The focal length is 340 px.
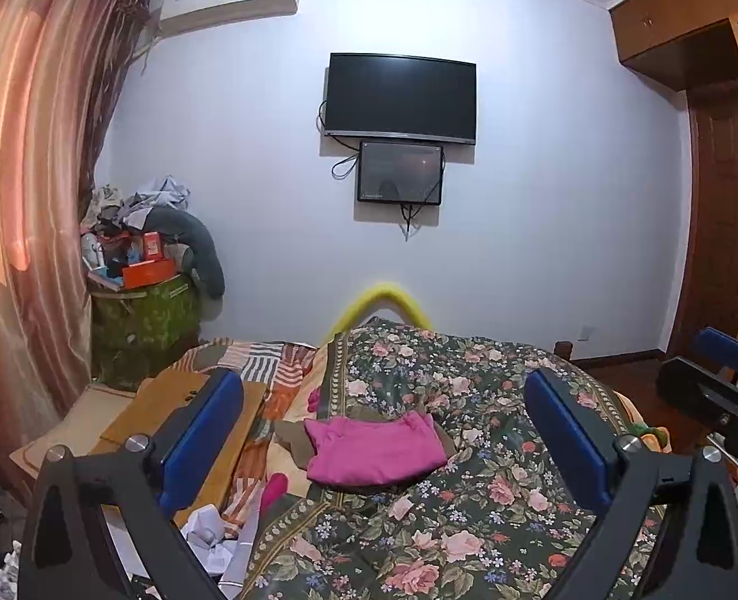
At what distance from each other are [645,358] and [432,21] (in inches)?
105.53

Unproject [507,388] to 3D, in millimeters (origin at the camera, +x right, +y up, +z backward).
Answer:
(345, -227, -783)

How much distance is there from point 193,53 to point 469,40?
5.075 ft

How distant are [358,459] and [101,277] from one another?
141.0 centimetres

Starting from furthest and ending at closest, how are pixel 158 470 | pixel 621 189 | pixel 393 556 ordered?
1. pixel 621 189
2. pixel 393 556
3. pixel 158 470

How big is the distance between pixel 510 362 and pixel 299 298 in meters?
1.162

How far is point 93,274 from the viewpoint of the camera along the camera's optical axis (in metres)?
1.192

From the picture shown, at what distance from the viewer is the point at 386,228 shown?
1644 millimetres

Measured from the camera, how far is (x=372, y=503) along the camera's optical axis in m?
0.515

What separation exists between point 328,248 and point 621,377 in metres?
2.004

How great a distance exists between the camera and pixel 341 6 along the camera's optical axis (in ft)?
4.235

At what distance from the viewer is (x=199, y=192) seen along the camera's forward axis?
1574 mm

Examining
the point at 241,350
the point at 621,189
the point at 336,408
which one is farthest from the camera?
the point at 621,189

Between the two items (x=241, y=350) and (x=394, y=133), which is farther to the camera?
(x=394, y=133)

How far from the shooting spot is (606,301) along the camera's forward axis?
1.778 metres

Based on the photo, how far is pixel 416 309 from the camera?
1741mm

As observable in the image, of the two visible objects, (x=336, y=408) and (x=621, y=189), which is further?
(x=621, y=189)

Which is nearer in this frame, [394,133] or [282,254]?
[394,133]

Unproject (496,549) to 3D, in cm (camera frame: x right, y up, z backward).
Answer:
(15.6, -32.3, -32.3)

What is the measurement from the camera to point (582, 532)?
12.84 inches

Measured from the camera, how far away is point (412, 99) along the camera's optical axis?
1.394 meters

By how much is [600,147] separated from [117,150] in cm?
289.6

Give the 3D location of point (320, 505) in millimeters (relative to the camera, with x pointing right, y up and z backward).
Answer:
(-80, -331, -471)
